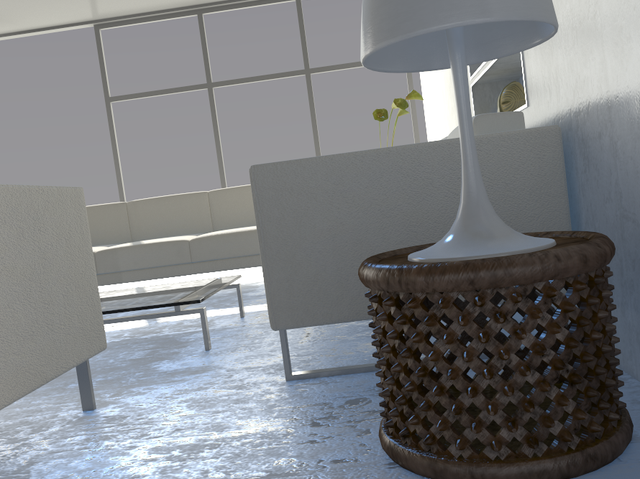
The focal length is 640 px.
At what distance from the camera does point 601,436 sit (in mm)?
1006

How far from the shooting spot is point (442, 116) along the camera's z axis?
4.02 meters

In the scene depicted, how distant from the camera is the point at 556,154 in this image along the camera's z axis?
1596 millimetres

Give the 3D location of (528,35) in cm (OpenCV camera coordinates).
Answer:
(40, -39, 120)

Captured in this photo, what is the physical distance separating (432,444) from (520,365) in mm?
201

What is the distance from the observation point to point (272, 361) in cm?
199

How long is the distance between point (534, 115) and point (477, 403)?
1200mm

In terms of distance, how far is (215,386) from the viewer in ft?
5.88

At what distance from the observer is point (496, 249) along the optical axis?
41.5 inches

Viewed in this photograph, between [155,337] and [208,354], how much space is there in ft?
1.87

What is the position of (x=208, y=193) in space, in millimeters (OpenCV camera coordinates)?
(-754, -310, 4322)

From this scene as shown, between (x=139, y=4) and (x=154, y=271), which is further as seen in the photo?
(x=139, y=4)

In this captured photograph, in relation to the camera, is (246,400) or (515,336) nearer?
(515,336)

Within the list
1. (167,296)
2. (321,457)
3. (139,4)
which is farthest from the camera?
(139,4)

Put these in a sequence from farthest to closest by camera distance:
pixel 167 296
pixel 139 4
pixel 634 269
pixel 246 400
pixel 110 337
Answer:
pixel 139 4, pixel 110 337, pixel 167 296, pixel 246 400, pixel 634 269

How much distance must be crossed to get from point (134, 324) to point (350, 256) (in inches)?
71.1

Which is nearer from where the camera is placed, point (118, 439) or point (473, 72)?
point (118, 439)

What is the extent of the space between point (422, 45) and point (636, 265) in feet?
2.07

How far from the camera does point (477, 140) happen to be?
161cm

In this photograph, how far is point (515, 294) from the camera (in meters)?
0.95

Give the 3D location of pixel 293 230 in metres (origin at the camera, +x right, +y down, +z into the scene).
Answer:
(-0.07, -0.02, 1.66)

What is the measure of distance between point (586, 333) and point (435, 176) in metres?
0.71

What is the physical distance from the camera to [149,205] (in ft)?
14.2
